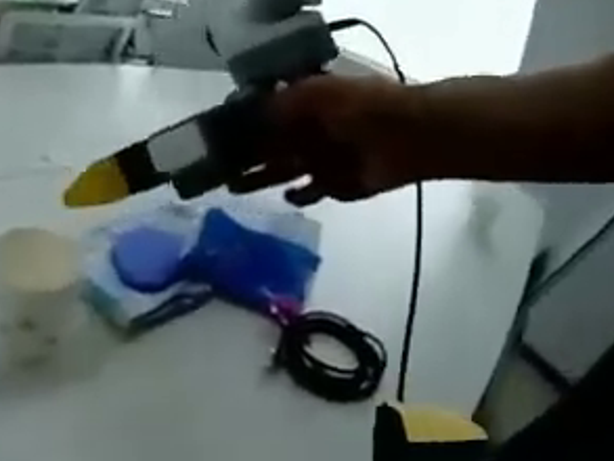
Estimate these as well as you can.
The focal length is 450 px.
Input: At what distance from the camera does the blue-and-white plastic packet at (x=202, y=260) appear (centimetres)? Round it.
Output: It's 42 cm away.
Input: Need depth of pixel (x=424, y=344) from the camera. Report lengths in centimetres. Round it.
Output: Maybe 46 cm.
Input: Verify: pixel (x=262, y=91) has smaller depth from the camera than pixel (x=424, y=298).
Output: Yes
Input: Between pixel (x=154, y=309) and the small cream paper cup at (x=34, y=288), how far is it (centimetres)? Round it.
Output: Estimated: 12 cm.
Input: Depth reading at the small cream paper cup at (x=34, y=288) (centimetres)? Round it.
Output: It's 25 cm away.
Input: Compute the depth of pixel (x=154, y=309) in camera coordinates. Report lengths in centimetres. Round it.
Output: It's roughly 36 cm from the lens.
Input: depth of pixel (x=395, y=290)
Report lengths in centimetres. Round it.
Output: 53 cm, roughly.
